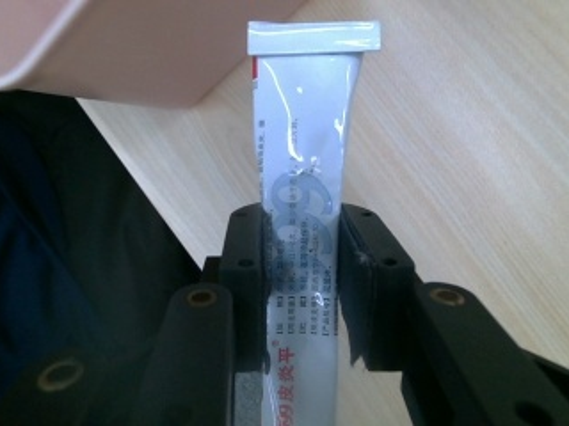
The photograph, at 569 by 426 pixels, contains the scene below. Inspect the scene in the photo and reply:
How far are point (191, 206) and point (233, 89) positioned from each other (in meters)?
0.08

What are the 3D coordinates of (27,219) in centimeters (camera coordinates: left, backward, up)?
(21.2, -30.8, -0.5)

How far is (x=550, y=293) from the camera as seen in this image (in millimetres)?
210

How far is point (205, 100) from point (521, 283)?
20.7 centimetres

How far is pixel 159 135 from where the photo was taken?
0.25m

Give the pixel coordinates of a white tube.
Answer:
(303,160)

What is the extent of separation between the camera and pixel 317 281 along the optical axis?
0.329 ft

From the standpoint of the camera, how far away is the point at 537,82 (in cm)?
19.5

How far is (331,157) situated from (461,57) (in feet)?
0.49

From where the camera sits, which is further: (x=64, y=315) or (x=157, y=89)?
(x=64, y=315)

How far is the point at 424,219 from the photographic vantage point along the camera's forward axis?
0.716 feet

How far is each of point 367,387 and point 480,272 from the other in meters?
0.10

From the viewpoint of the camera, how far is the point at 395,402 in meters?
0.24

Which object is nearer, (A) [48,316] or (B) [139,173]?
(B) [139,173]

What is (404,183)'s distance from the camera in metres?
0.22

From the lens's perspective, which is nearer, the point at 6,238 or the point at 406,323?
the point at 406,323

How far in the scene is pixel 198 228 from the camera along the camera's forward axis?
0.25 metres

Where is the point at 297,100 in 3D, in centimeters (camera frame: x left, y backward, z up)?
(-0.3, -9.1, 2.6)
